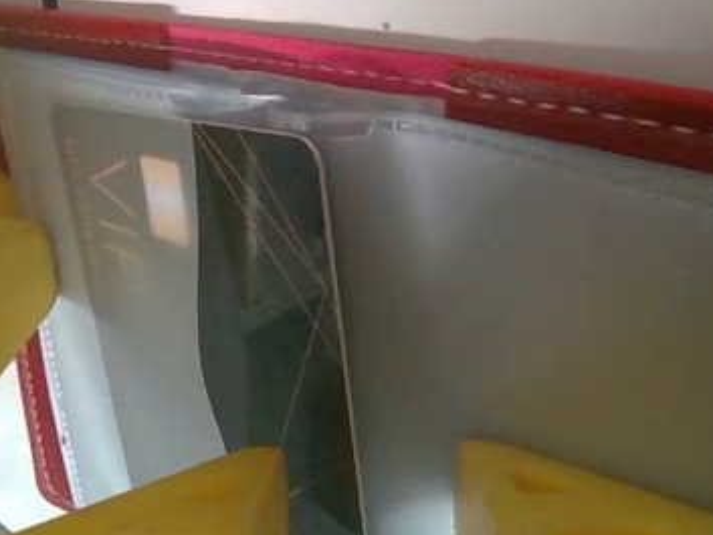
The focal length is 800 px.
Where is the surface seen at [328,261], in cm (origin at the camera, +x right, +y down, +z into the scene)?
(-0.3, -0.1, 9.3)

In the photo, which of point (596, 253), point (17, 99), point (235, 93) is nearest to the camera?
point (596, 253)

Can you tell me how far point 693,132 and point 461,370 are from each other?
0.120 ft

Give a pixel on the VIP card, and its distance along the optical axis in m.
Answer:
(233,285), 0.106 m

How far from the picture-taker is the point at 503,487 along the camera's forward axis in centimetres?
7.9

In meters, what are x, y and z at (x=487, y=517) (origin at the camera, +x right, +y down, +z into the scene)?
(0.012, 0.023, 0.076)

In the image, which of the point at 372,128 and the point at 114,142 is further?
the point at 114,142

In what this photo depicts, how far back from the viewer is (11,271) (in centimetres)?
12.1

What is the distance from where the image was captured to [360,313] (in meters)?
0.09

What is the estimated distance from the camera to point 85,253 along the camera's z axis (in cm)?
12.6

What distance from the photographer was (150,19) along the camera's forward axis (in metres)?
0.10

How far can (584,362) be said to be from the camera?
79mm

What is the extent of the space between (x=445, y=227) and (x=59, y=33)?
6.7 cm

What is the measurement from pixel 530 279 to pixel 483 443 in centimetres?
2.1

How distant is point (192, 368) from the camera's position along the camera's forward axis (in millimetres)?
120

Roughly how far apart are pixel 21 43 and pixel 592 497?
0.330ft

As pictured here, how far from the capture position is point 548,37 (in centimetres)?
7.0

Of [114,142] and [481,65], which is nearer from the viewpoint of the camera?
[481,65]
